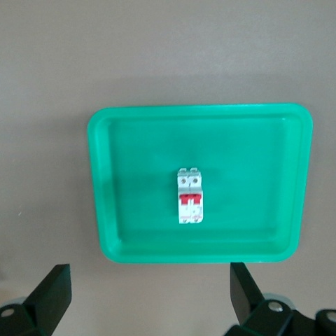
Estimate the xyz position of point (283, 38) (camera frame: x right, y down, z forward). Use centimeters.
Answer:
(16.5, -18.5, 38.4)

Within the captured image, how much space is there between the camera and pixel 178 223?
1.551 ft

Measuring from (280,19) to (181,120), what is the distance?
0.197 metres

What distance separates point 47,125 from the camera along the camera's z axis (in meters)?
0.431

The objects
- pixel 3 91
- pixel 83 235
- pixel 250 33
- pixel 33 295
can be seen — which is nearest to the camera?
pixel 33 295

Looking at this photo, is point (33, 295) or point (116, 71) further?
point (116, 71)

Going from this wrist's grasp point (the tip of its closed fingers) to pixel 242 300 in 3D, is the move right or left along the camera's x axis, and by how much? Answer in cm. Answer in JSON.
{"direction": "right", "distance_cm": 4.4}

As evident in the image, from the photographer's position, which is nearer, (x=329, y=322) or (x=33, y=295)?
(x=329, y=322)

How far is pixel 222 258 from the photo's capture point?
18.11 inches

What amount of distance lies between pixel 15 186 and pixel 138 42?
0.312 m

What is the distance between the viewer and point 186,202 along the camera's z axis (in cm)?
39.0

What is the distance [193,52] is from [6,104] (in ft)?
0.985

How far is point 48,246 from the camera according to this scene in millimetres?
494

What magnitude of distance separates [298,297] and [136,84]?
0.484 meters

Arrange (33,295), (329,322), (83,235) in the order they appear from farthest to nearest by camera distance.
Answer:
(83,235), (33,295), (329,322)

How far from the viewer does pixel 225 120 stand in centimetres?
42.0

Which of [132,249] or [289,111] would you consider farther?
[132,249]

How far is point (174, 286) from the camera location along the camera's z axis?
0.510 m

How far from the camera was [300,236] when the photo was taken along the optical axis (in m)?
0.472

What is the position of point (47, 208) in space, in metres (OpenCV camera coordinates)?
(-0.211, 0.072, 0.473)

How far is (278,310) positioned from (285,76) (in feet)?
1.236

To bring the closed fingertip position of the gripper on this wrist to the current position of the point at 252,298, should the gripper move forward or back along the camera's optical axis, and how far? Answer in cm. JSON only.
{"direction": "back", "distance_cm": 5.0}

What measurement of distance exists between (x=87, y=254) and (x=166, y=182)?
0.668 ft

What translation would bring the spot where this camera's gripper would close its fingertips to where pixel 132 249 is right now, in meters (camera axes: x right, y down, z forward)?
(-0.053, 0.082, 0.312)

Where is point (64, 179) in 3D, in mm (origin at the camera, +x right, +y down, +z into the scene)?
(-174, 20, 456)

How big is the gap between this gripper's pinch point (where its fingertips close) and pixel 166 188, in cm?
29.3

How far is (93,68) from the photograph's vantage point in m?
0.404
